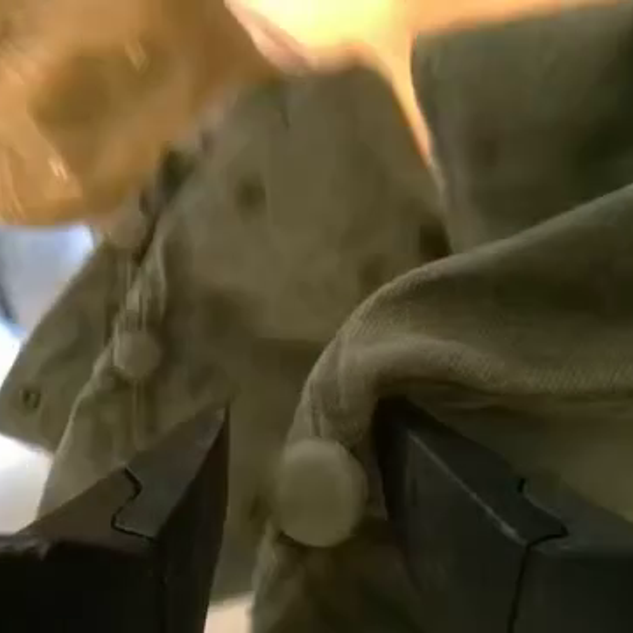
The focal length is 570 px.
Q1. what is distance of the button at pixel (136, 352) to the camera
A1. About 7.0 in

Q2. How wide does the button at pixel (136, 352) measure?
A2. About 0.6 in

